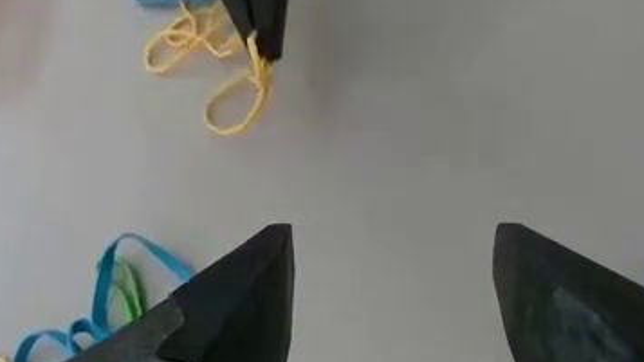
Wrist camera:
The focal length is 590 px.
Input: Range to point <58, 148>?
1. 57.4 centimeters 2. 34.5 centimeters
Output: 2. 34.5 centimeters
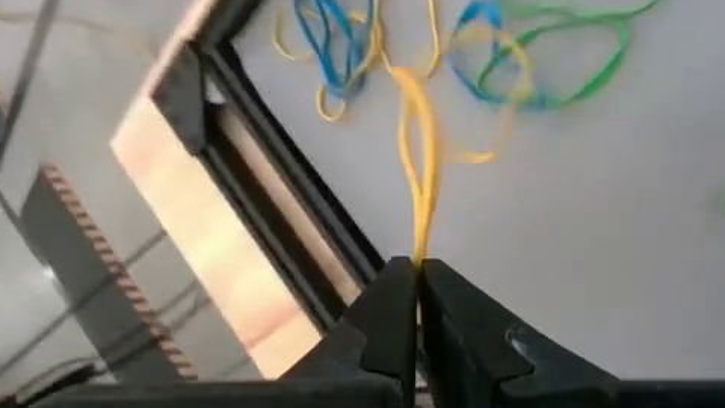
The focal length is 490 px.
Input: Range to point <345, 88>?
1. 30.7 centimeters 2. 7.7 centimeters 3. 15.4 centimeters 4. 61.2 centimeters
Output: 1. 30.7 centimeters
